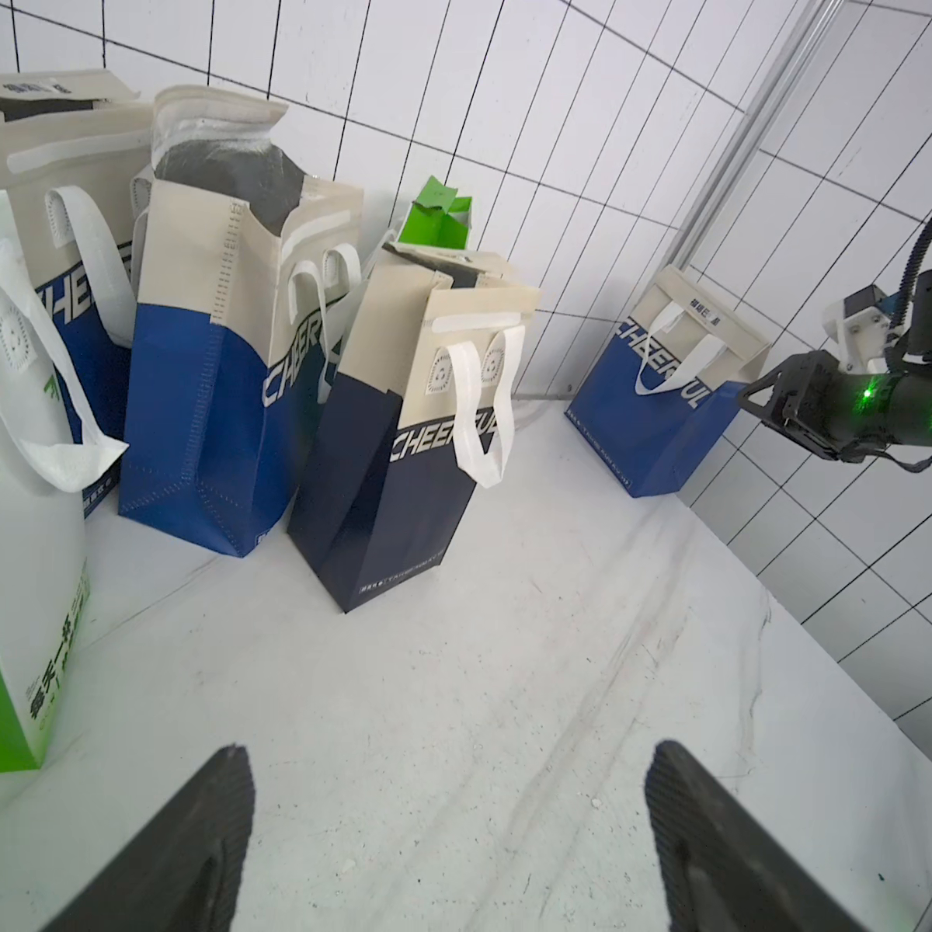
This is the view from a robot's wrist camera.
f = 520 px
The gripper needs to line up with the white handle strap located at x=78, y=224; what side-to-side move does that take? I need it in centimetres.

left 22.2 cm

how far do I still have to push forward to be even with the white handle strap located at x=78, y=224
I need it in centimetres.

about 30.0 cm

